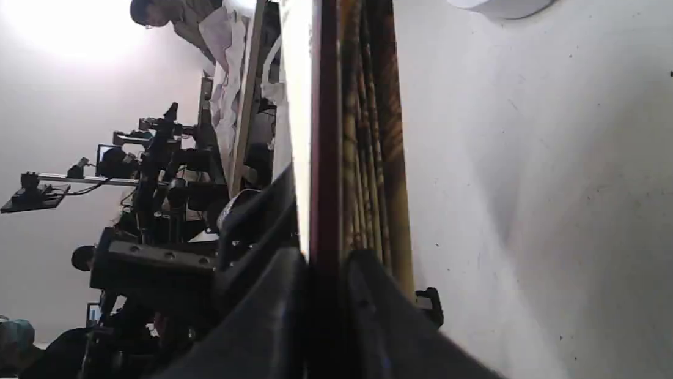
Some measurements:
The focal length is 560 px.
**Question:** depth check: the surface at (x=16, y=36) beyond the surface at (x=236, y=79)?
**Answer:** Yes.

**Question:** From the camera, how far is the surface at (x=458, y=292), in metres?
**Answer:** Around 0.36 m.

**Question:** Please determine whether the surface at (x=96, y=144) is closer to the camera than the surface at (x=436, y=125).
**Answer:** No.

